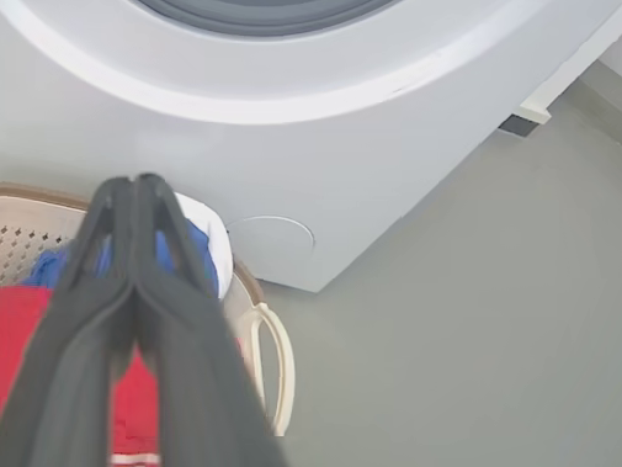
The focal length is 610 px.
Prompt: I need to know: is point (435, 213) nearer the camera than point (519, 10) is?
Response: Nope.

Prompt: Range to point (414, 215)?
Response: About 106.1 cm.

Prompt: Is point (431, 123) farther from the camera than point (132, 1)?
Response: Yep.

